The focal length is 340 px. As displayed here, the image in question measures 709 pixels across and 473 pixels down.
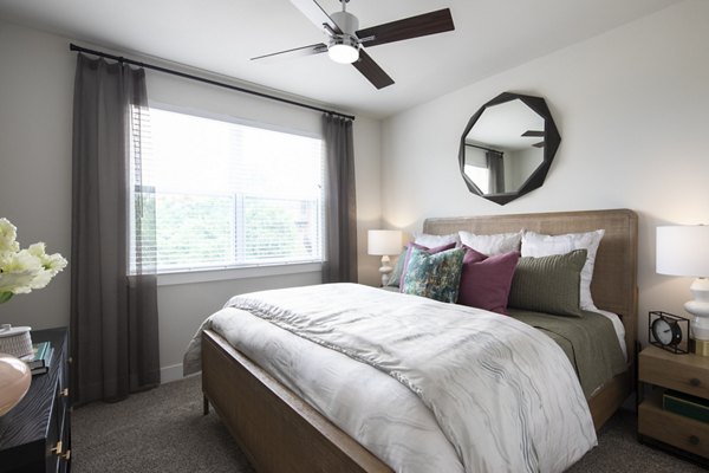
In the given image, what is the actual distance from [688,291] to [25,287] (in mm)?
3231

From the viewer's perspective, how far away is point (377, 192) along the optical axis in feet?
14.1

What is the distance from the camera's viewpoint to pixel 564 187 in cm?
263

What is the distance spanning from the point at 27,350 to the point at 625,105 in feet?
11.7

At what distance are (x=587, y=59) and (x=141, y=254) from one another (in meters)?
3.67

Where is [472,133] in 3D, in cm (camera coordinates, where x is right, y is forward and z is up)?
(112, 320, 98)

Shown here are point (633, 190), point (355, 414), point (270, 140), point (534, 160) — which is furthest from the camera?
point (270, 140)

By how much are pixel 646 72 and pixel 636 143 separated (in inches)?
18.0

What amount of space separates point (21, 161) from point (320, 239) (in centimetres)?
246

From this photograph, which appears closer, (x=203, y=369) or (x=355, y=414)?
(x=355, y=414)

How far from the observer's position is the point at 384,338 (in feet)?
4.43

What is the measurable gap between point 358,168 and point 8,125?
3014 millimetres

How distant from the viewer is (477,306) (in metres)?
2.10

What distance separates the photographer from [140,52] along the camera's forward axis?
2664 millimetres

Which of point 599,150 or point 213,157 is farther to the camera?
point 213,157

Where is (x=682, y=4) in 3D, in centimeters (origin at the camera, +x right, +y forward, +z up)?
(201, 207, 143)

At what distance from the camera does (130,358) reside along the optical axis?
8.49 feet

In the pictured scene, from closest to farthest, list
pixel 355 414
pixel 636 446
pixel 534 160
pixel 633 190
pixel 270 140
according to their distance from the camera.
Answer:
pixel 355 414 < pixel 636 446 < pixel 633 190 < pixel 534 160 < pixel 270 140

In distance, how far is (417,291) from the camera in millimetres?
2287

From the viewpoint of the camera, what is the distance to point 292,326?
169 centimetres

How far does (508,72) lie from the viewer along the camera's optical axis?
2.94 meters

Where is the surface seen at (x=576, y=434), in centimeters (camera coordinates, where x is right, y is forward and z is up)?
(89, 136, -80)

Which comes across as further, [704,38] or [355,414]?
[704,38]
